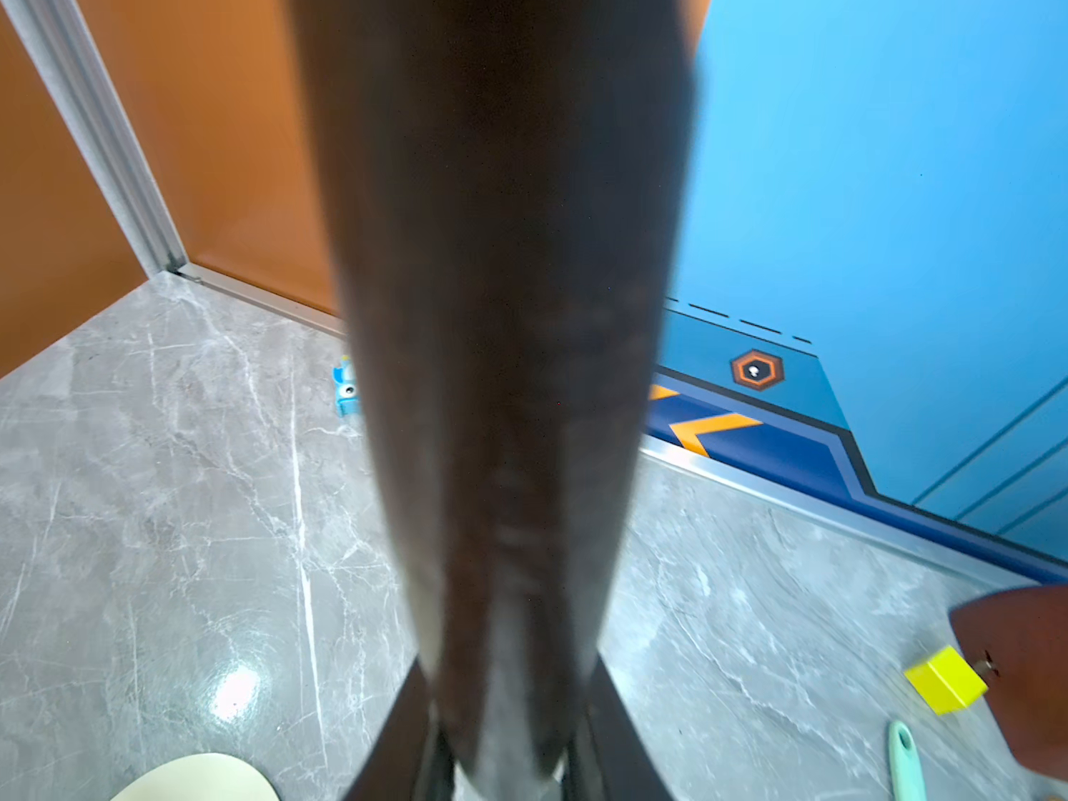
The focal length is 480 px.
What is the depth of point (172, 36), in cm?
46.9
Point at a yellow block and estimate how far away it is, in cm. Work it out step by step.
Location: (945, 680)
Edges: (924, 698), (967, 664)
Size in the image = √((967 − 924)² + (698 − 664)²) = 55 px
True size ≈ 3.9 cm
Depth = focal length × true size / size in the image = 480 × 3.9 / 55 = 34.0 cm
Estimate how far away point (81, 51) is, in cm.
50.6
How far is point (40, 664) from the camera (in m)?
0.346
